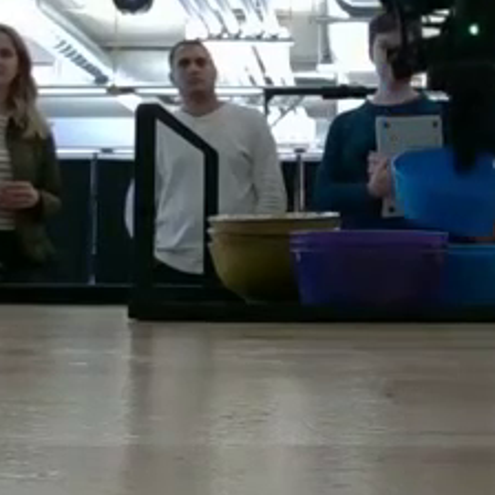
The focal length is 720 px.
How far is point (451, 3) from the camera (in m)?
0.682
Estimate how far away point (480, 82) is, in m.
0.609
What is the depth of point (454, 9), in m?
0.679
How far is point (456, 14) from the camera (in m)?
0.677
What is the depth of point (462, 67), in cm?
61.3
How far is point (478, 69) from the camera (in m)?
0.609
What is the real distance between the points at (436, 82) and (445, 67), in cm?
1.5
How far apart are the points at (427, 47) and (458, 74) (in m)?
0.077
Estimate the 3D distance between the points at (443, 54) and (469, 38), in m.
0.028
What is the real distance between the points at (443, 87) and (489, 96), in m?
0.040
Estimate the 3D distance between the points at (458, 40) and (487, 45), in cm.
2.7
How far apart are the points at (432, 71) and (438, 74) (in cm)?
0.6
